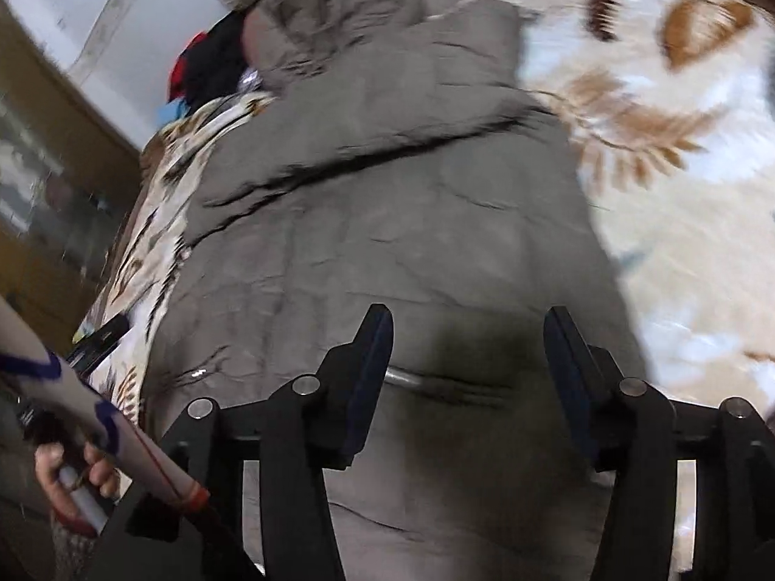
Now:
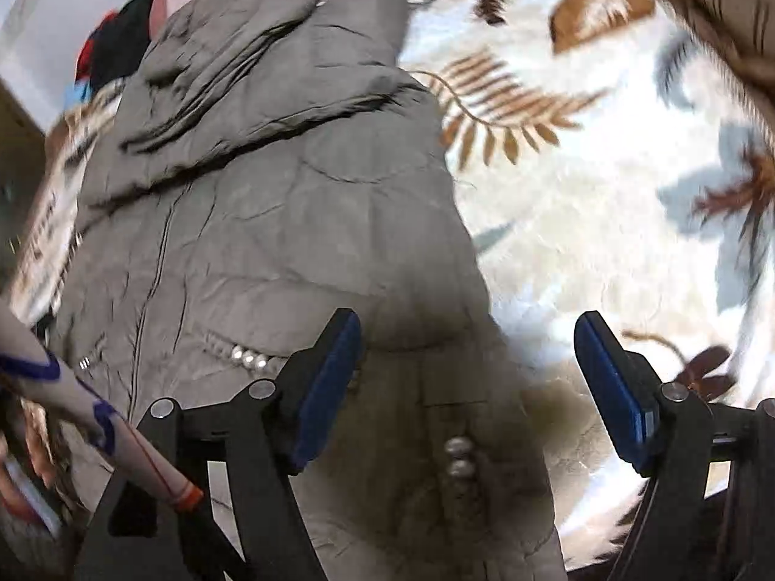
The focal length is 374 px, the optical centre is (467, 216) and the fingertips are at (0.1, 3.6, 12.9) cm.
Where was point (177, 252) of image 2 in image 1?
[308, 270]
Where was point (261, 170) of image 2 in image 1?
[396, 191]
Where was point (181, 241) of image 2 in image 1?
[311, 259]
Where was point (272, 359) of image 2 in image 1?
[427, 378]
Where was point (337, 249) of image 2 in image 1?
[487, 273]
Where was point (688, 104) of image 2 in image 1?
out of view
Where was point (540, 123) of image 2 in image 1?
[664, 145]
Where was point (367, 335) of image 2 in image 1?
[522, 354]
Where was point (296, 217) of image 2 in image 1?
[440, 240]
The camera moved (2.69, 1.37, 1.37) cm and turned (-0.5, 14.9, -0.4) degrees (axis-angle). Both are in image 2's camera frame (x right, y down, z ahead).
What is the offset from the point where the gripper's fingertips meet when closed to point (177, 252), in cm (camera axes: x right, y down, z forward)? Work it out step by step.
Same point in image 1: (308, 270)
Lens distortion: too large to triangulate
Estimated depth ≈ 23.5 cm
Right of the camera ≈ -23.4 cm
Down from the camera ≈ 3.0 cm
Offset = (right, down, depth) − fingertips = (-23.4, 3.0, 23.5) − (0.1, 3.6, 12.9) = (-23.5, -0.6, 10.6) cm
Between the fingers? no
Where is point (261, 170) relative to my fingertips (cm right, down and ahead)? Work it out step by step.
Same point in image 1: (396, 191)
Lens distortion: too large to triangulate
Estimated depth ≈ 26.3 cm
Right of the camera ≈ -16.3 cm
Down from the camera ≈ -3.6 cm
Offset = (right, down, depth) − fingertips = (-16.3, -3.6, 26.3) − (0.1, 3.6, 12.9) = (-16.4, -7.2, 13.4) cm
Between the fingers? no
